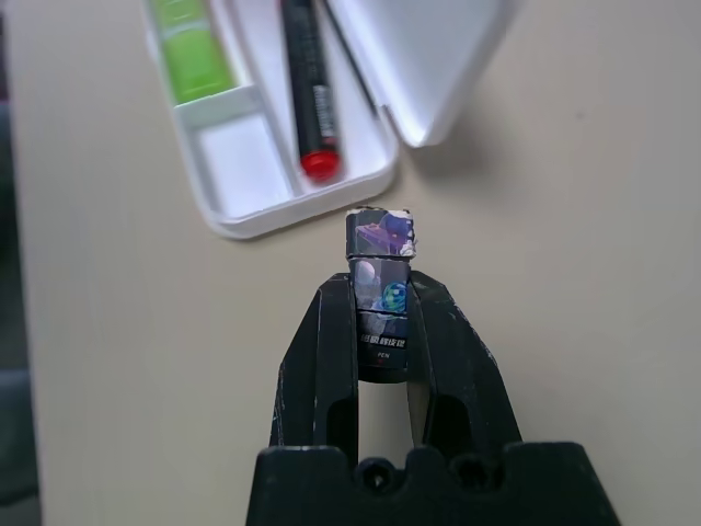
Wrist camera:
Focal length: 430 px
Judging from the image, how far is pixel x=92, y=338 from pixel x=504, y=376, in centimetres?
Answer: about 16.1 centimetres
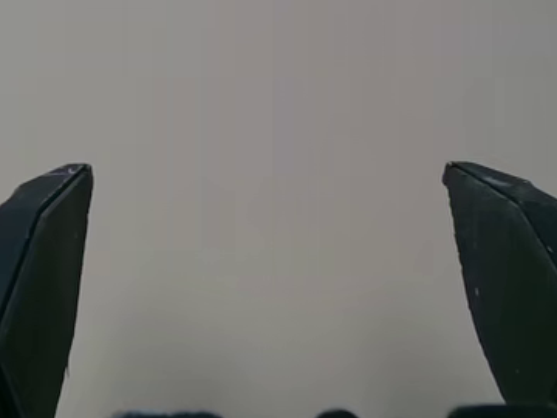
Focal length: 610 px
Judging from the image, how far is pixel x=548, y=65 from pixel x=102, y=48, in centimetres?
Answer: about 22.9 centimetres
